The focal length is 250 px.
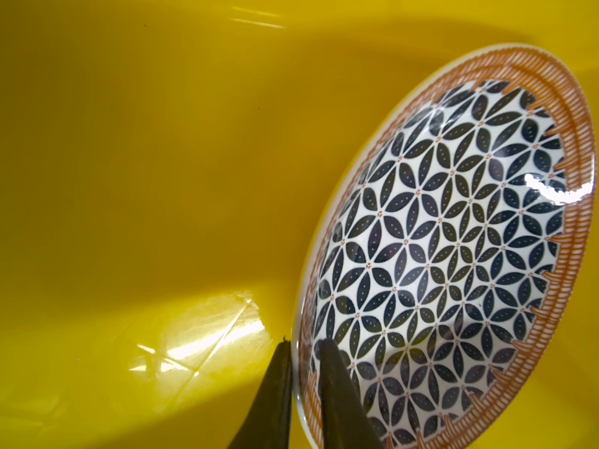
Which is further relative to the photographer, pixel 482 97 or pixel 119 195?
pixel 482 97

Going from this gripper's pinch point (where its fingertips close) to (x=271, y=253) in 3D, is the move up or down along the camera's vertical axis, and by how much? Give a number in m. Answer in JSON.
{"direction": "up", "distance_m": 0.035}

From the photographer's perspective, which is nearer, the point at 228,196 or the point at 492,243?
the point at 228,196

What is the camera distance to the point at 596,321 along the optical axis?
0.547 feet

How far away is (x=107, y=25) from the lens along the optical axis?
7.5 cm

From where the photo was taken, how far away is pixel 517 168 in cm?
15.2

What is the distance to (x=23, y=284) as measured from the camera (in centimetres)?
8.5

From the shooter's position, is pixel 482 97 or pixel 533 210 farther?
pixel 533 210

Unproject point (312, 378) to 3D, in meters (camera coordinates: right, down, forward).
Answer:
(0.005, 0.058, 0.104)

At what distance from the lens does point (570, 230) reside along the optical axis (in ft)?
0.526

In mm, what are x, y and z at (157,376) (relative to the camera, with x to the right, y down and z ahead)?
(-60, 60, 110)

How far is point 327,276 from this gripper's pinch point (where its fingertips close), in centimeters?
3.7

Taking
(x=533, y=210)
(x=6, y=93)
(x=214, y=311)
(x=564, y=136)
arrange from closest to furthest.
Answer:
(x=6, y=93) < (x=214, y=311) < (x=564, y=136) < (x=533, y=210)

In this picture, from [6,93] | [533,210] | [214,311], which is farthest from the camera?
[533,210]

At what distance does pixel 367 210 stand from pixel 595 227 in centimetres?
16.5

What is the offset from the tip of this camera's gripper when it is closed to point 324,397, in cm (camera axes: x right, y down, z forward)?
(0.6, 0.0, -2.0)

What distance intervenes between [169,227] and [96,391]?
0.220ft

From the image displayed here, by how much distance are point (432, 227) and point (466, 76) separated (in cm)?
7.7

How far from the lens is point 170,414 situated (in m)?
0.117

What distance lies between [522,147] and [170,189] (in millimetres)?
187

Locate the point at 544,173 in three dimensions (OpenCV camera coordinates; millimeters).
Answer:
(151, -30, 151)

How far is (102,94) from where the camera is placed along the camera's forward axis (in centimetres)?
7.9

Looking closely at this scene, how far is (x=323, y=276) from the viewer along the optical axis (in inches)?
4.61

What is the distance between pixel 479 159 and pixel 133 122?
170 mm

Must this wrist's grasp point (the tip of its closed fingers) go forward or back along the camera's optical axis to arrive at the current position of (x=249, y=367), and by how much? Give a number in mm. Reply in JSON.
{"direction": "forward", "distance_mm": 32}

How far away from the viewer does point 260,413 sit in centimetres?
6.4

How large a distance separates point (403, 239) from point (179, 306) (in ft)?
0.378
